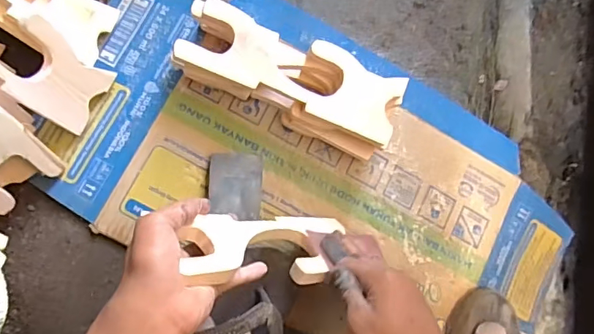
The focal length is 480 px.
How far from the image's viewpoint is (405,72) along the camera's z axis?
22.24 inches

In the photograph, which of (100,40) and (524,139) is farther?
(524,139)

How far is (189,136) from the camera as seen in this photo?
493 millimetres

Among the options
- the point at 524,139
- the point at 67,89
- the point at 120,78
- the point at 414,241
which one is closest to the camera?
the point at 67,89

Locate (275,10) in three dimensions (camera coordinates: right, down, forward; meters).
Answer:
(-0.025, -0.175, 0.529)

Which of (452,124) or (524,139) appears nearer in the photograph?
(452,124)

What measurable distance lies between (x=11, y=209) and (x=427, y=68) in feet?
1.565

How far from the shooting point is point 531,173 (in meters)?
0.765

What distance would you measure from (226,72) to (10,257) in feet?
0.892

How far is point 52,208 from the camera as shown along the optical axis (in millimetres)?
465

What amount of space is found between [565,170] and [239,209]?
0.580 metres

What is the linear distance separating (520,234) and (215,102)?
39.3cm

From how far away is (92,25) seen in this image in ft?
1.562

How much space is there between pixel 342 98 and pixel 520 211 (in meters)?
0.274

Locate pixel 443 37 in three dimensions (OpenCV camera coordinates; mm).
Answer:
(183, -164, 607)

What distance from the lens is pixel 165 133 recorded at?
48.7 cm

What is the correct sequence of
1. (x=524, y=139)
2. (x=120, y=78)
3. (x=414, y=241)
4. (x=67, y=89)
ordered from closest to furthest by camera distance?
(x=67, y=89)
(x=120, y=78)
(x=414, y=241)
(x=524, y=139)

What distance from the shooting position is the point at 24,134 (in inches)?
16.41

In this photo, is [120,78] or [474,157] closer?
[120,78]

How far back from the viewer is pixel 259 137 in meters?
0.512

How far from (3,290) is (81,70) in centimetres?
21.9

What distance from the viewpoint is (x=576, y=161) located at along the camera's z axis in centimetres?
78.5

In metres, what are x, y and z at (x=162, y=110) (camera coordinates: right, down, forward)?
(-0.140, -0.059, 0.490)
